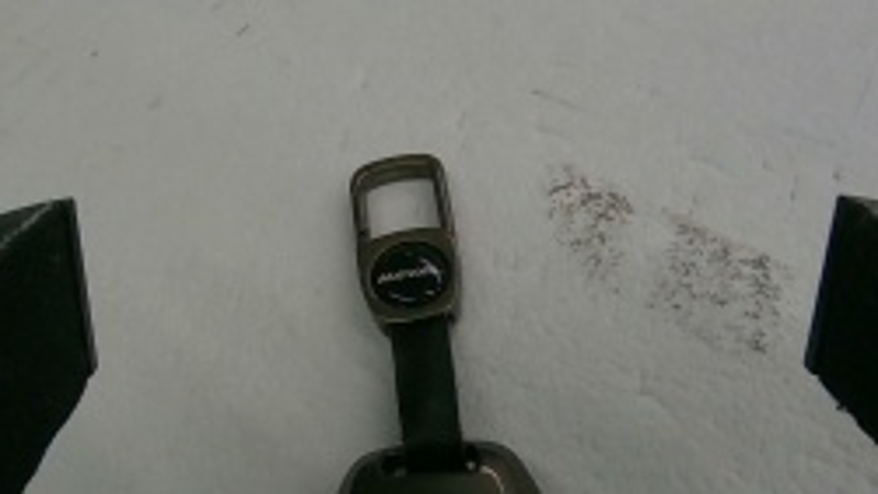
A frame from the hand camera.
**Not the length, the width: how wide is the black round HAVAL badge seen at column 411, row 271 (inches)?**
That'd be about 0.6 inches.

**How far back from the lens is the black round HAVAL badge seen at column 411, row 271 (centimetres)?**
The black round HAVAL badge seen at column 411, row 271 sits about 15.1 centimetres away.

